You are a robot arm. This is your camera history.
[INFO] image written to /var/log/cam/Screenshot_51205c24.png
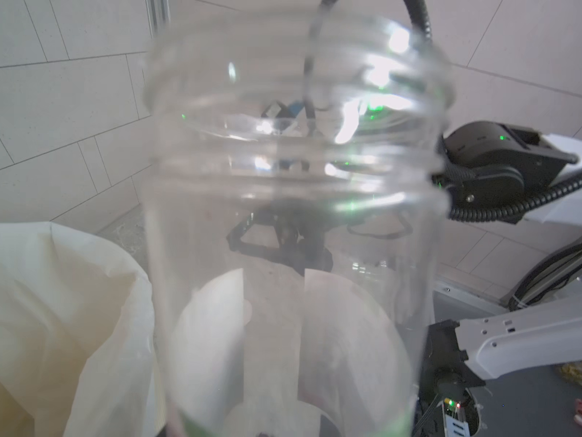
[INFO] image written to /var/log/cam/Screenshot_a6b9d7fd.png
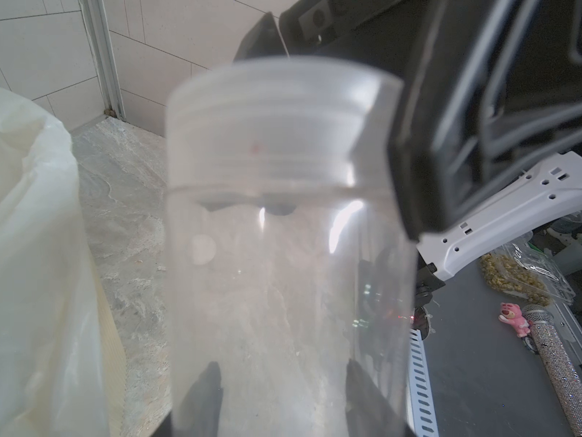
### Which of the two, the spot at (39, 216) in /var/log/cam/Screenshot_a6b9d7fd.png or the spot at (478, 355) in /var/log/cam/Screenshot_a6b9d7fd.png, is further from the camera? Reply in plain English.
Of the spot at (39, 216) in /var/log/cam/Screenshot_a6b9d7fd.png and the spot at (478, 355) in /var/log/cam/Screenshot_a6b9d7fd.png, the camera is farther from the spot at (478, 355) in /var/log/cam/Screenshot_a6b9d7fd.png.

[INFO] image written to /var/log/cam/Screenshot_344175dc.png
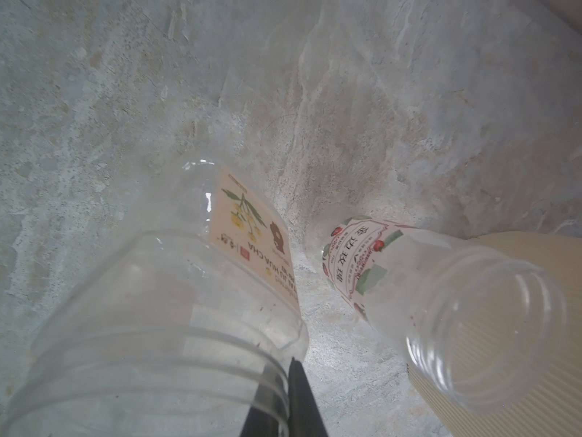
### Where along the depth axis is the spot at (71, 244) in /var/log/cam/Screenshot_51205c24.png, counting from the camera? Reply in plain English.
The distance from the camera to the spot at (71, 244) in /var/log/cam/Screenshot_51205c24.png is 8 inches.

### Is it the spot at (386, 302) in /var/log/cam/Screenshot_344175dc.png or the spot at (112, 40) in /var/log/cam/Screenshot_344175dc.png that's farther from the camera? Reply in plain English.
Given the spot at (386, 302) in /var/log/cam/Screenshot_344175dc.png and the spot at (112, 40) in /var/log/cam/Screenshot_344175dc.png, the farther one from the lens is the spot at (112, 40) in /var/log/cam/Screenshot_344175dc.png.

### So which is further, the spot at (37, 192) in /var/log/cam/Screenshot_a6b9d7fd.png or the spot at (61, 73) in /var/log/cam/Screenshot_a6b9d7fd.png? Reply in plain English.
Of the spot at (37, 192) in /var/log/cam/Screenshot_a6b9d7fd.png and the spot at (61, 73) in /var/log/cam/Screenshot_a6b9d7fd.png, the camera is farther from the spot at (61, 73) in /var/log/cam/Screenshot_a6b9d7fd.png.

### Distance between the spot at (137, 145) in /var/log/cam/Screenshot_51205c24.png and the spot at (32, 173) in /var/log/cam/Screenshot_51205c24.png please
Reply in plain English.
Going straight from the spot at (137, 145) in /var/log/cam/Screenshot_51205c24.png to the spot at (32, 173) in /var/log/cam/Screenshot_51205c24.png covers 9 inches.

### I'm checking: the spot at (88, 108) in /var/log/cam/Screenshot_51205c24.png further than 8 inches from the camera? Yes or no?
Yes.

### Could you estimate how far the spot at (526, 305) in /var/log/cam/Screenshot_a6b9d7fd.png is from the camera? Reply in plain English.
From where the picture was taken, the spot at (526, 305) in /var/log/cam/Screenshot_a6b9d7fd.png is about 23 inches away.

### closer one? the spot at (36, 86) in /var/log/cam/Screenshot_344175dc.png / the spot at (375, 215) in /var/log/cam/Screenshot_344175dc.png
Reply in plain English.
In the depth comparison of the spot at (36, 86) in /var/log/cam/Screenshot_344175dc.png and the spot at (375, 215) in /var/log/cam/Screenshot_344175dc.png, the closer one is the spot at (36, 86) in /var/log/cam/Screenshot_344175dc.png.

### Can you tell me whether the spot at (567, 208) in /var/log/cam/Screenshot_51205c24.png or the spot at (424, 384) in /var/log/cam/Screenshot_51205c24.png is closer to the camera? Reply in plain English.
Between the spot at (567, 208) in /var/log/cam/Screenshot_51205c24.png and the spot at (424, 384) in /var/log/cam/Screenshot_51205c24.png, the one that comes first in depth is the spot at (567, 208) in /var/log/cam/Screenshot_51205c24.png.

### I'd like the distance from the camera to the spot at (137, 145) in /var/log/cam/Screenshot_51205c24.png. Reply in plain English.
Looking through the camera, the spot at (137, 145) in /var/log/cam/Screenshot_51205c24.png is about 25 inches away.

